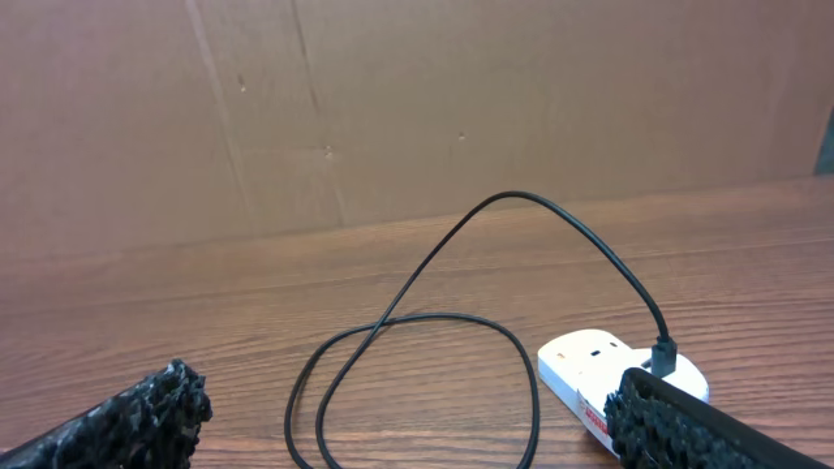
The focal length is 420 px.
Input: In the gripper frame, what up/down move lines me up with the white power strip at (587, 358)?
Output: For the arm to point straight at the white power strip at (587, 358), its up/down shift in the gripper's own frame is 0.135 metres down.
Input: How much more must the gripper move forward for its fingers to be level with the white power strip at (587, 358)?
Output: 0.165 metres ahead.
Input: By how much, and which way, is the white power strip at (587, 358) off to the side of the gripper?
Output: Roughly 0.123 metres to the right for the white power strip at (587, 358).
